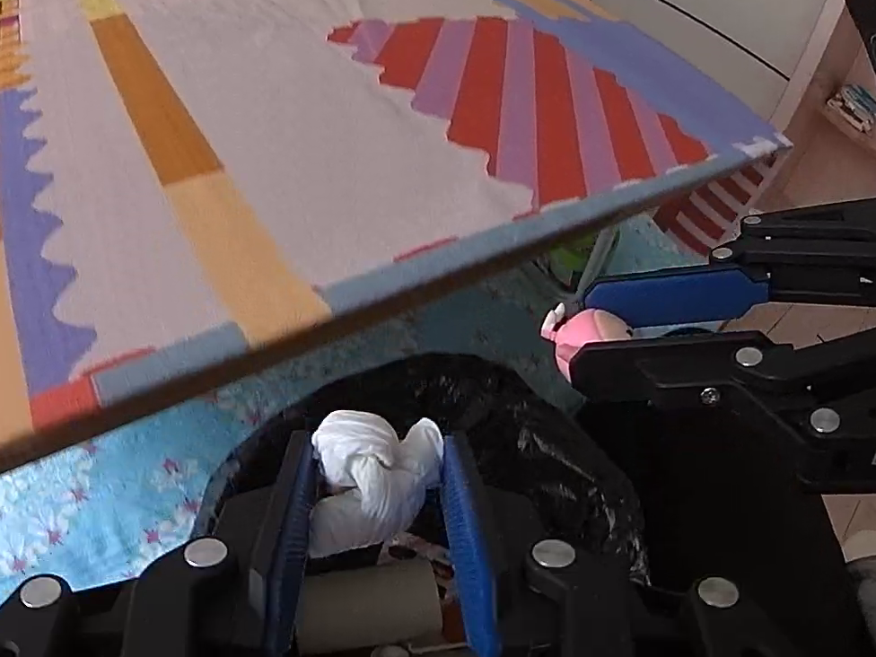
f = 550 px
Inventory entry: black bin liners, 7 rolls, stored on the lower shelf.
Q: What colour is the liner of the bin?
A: The bin liner is black.
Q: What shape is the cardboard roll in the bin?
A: The cardboard roll is a cylinder.
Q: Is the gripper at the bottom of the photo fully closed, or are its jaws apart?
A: Its jaws are apart, with a crumpled wad between them.
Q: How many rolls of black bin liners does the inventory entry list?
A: The inventory entry lists 7 rolls of black bin liners.
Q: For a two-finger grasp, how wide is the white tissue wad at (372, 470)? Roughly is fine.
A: Roughly 22 mm.
